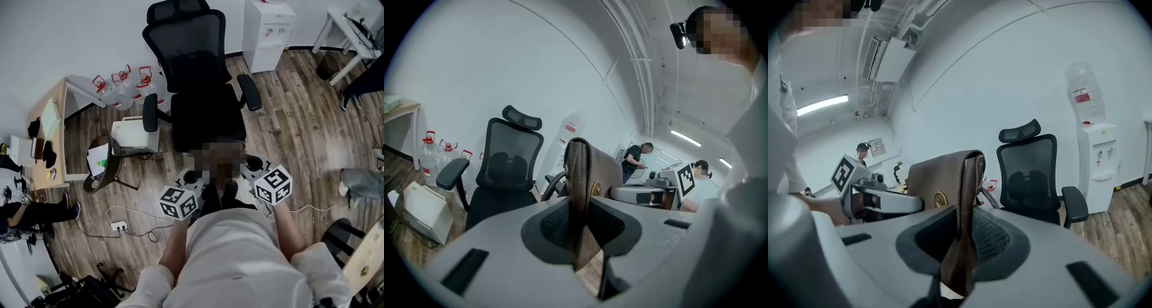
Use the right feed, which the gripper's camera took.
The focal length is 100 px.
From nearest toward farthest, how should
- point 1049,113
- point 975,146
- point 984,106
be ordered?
point 1049,113
point 984,106
point 975,146

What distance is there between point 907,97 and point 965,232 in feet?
8.57

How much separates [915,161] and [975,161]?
276.8 centimetres

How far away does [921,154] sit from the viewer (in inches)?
90.14

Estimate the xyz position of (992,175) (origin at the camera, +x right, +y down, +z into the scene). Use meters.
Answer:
(0.439, 0.298, 1.321)

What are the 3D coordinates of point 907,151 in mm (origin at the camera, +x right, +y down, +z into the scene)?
(-1485, -91, 2711)

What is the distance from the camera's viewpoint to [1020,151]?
2.583 feet

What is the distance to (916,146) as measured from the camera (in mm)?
2335

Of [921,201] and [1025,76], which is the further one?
[1025,76]

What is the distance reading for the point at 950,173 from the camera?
0.396 feet

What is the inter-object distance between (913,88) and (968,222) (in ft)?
7.97

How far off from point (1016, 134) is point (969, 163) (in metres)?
0.84

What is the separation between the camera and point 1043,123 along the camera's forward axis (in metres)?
0.79

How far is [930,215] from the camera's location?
8.2 centimetres

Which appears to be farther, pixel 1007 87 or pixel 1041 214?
pixel 1007 87

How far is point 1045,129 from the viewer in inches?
31.33

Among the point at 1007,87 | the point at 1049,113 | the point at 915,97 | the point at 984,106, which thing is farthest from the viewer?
the point at 915,97

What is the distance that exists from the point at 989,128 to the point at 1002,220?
3.926 feet

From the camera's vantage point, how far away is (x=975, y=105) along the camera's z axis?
117.8 cm

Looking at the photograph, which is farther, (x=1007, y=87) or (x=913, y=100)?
(x=913, y=100)

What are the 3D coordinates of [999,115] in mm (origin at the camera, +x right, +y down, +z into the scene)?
(438, -442, 1045)

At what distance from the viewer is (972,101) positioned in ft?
3.88

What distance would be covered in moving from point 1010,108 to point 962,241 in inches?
46.11
